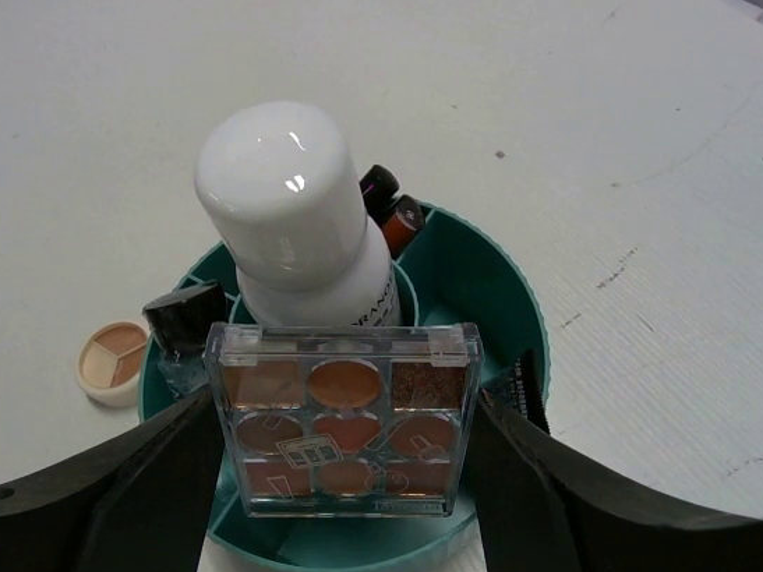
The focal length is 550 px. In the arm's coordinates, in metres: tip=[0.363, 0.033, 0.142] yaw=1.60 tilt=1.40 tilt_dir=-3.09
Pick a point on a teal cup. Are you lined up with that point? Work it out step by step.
Teal cup: pixel (516, 325)
Spot straight below the gripper: (347, 401)
Offset right in the picture ≈ 0.060 m
Offset up in the picture ≈ 0.054 m
Picture right, in the arm's axes = (cos(yaw), sin(yaw)) = (cos(1.60), sin(1.60)) = (-0.029, 1.000)
Picture up, in the arm's axes = (-sin(yaw), cos(yaw)) = (-1.000, -0.029)
Move = offset right * picture right + offset up * picture up = 0.060 * (-0.029, 1.000) + 0.054 * (-1.000, -0.029) = (-0.056, 0.058) m
New position = tip + move = (0.363, 0.033) + (-0.056, 0.058) = (0.307, 0.091) m
Length of the move = sqrt((-0.056)^2 + 0.058^2) = 0.081 m
Lined up (within 0.02 m)? 0.081 >= 0.02, so no
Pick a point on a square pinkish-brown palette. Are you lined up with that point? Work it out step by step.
Square pinkish-brown palette: pixel (342, 451)
Spot straight below the gripper: (347, 401)
Offset right in the picture ≈ -0.001 m
Offset up in the picture ≈ -0.013 m
Picture right, in the arm's axes = (cos(yaw), sin(yaw)) = (cos(1.60), sin(1.60)) = (-0.029, 1.000)
Picture up, in the arm's axes = (-sin(yaw), cos(yaw)) = (-1.000, -0.029)
Move = offset right * picture right + offset up * picture up = -0.001 * (-0.029, 1.000) + (-0.013) * (-1.000, -0.029) = (0.013, -0.001) m
New position = tip + move = (0.363, 0.033) + (0.013, -0.001) = (0.376, 0.032) m
Length of the move = sqrt(0.013^2 + (-0.001)^2) = 0.013 m
Lined up (within 0.02 m)? 0.013 < 0.02, so yes
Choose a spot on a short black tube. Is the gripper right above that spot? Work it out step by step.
Short black tube: pixel (183, 327)
Spot straight below the gripper: (347, 401)
Offset right in the picture ≈ -0.064 m
Offset up in the picture ≈ 0.041 m
Picture right, in the arm's axes = (cos(yaw), sin(yaw)) = (cos(1.60), sin(1.60)) = (-0.029, 1.000)
Picture up, in the arm's axes = (-sin(yaw), cos(yaw)) = (-1.000, -0.029)
Move = offset right * picture right + offset up * picture up = -0.064 * (-0.029, 1.000) + 0.041 * (-1.000, -0.029) = (-0.039, -0.065) m
New position = tip + move = (0.363, 0.033) + (-0.039, -0.065) = (0.324, -0.032) m
Length of the move = sqrt((-0.039)^2 + (-0.065)^2) = 0.076 m
Lined up (within 0.02 m)? 0.076 >= 0.02, so no
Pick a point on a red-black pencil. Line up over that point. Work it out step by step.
Red-black pencil: pixel (396, 218)
Spot straight below the gripper: (347, 401)
Offset right in the picture ≈ 0.014 m
Offset up in the picture ≈ 0.080 m
Picture right, in the arm's axes = (cos(yaw), sin(yaw)) = (cos(1.60), sin(1.60)) = (-0.029, 1.000)
Picture up, in the arm's axes = (-sin(yaw), cos(yaw)) = (-1.000, -0.029)
Move = offset right * picture right + offset up * picture up = 0.014 * (-0.029, 1.000) + 0.080 * (-1.000, -0.029) = (-0.080, 0.012) m
New position = tip + move = (0.363, 0.033) + (-0.080, 0.012) = (0.283, 0.045) m
Length of the move = sqrt((-0.080)^2 + 0.012^2) = 0.081 m
Lined up already (within 0.02 m)? 0.081 >= 0.02, so no
